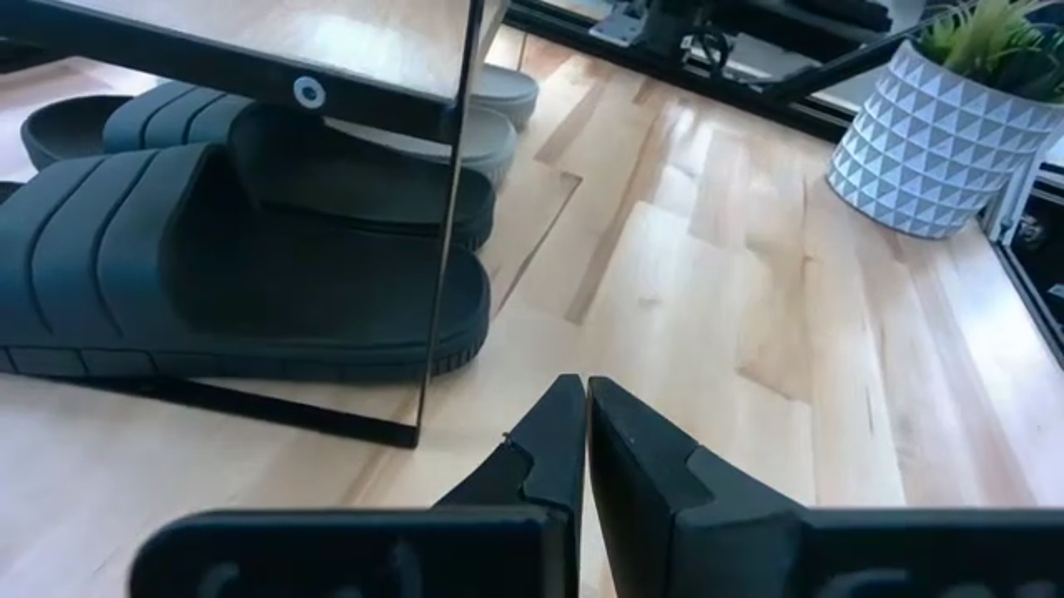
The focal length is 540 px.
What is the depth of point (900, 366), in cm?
37.1
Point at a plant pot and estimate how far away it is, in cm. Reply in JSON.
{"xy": [943, 133], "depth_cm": 44.7}
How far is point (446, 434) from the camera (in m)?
0.244
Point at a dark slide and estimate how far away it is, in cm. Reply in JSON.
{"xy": [172, 281], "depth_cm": 20.3}
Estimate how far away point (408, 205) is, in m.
0.314
